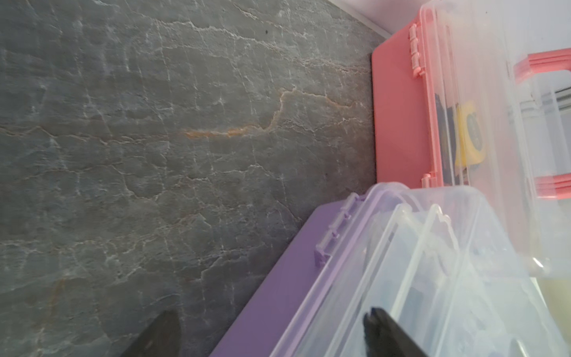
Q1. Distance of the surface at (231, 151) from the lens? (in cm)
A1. 21.1

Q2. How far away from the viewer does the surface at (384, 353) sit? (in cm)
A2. 8.4

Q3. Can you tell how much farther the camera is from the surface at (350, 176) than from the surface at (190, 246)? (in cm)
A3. 10.7

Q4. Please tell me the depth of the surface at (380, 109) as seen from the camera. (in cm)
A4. 31.8

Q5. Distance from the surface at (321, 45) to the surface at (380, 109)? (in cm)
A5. 9.7

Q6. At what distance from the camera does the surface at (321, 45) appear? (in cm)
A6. 29.7

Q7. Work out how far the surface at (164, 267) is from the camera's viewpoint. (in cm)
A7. 16.8

